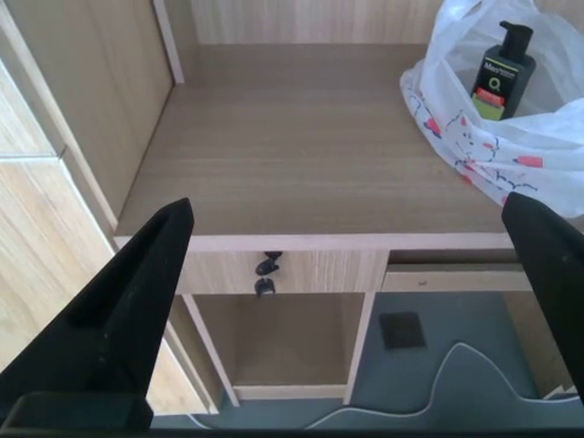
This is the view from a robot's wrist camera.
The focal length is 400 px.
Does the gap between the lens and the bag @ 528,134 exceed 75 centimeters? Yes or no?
No
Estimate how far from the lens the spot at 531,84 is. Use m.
That's 0.576 meters.
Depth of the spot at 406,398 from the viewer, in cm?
It's 99.8 centimeters away.
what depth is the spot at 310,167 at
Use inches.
About 20.6 inches from the camera.
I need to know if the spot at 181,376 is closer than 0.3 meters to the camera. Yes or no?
No
